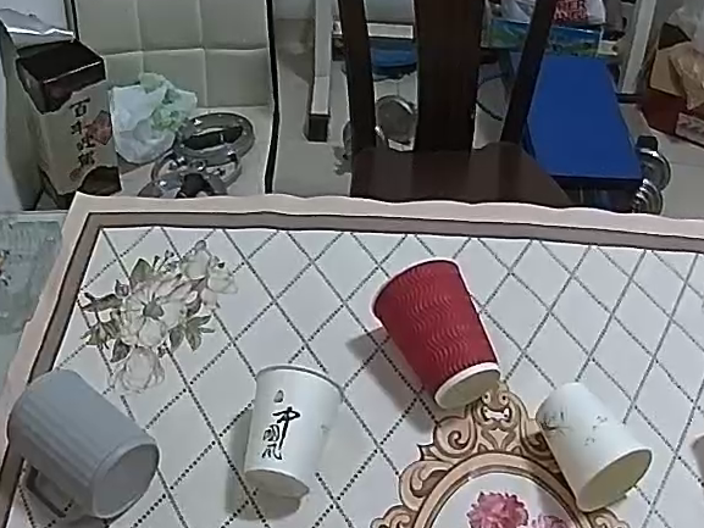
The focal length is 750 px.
### If a cursor moved straight across the picture from left to right, would it pass the white cup at pixel [593, 445] before the grey cup at pixel [83, 445]?
No

### One person says the red ribbed cup at pixel [434, 317] is left of the grey cup at pixel [83, 445] in the camera view; another says right. Which word did the correct person use: right or left?
Right

### Is pulling the red ribbed cup at pixel [434, 317] to the right in the photo a way to move it away from the white cup at pixel [593, 445]?
No

